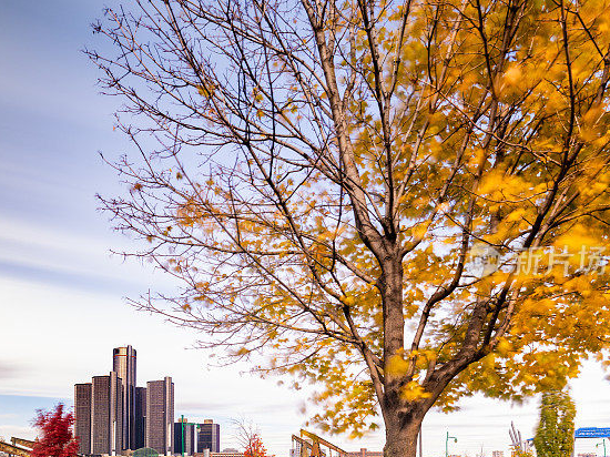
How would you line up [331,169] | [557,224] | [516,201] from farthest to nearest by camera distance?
1. [331,169]
2. [557,224]
3. [516,201]

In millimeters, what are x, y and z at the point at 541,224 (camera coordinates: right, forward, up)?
(2302, 6076, 31)

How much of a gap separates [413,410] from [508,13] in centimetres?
415

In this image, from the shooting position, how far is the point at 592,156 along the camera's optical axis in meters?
5.72

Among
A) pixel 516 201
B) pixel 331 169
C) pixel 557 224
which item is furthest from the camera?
pixel 331 169

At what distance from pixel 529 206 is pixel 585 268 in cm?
82

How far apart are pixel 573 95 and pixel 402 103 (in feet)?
9.58

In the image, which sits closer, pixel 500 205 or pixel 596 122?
pixel 596 122

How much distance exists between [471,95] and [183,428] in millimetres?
46600

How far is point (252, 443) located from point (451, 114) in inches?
1395

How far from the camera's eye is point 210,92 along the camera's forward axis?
6.85 meters

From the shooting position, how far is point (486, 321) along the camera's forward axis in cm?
760

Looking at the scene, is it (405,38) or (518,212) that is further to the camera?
(405,38)

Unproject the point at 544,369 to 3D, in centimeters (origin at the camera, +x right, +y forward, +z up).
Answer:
(295, 762, -176)

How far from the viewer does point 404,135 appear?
7.55 meters

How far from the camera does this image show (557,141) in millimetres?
6909

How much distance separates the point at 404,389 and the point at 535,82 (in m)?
3.36

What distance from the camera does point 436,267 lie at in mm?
7913

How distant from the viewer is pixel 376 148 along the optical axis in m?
7.39

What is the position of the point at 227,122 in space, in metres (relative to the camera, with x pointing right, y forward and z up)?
(-0.86, 6.74, 1.16)

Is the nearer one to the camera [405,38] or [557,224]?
[557,224]

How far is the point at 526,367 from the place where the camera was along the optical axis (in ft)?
25.8

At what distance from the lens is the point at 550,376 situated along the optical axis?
8.29 metres
